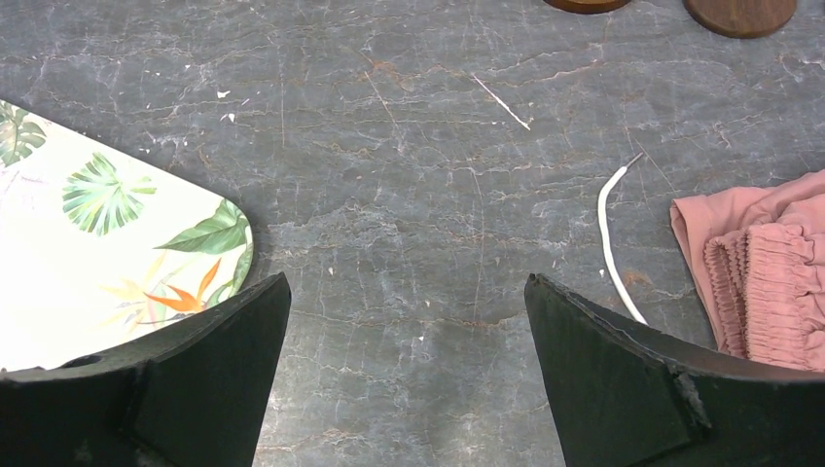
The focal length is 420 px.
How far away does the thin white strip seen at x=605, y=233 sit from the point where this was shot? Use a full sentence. Seen from the camera, the thin white strip seen at x=605, y=233 lies at a depth of 0.298 m.
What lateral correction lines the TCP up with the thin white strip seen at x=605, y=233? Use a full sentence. Seen from the wrist camera, the thin white strip seen at x=605, y=233 is offset from the fingertips by 0.141 m right.
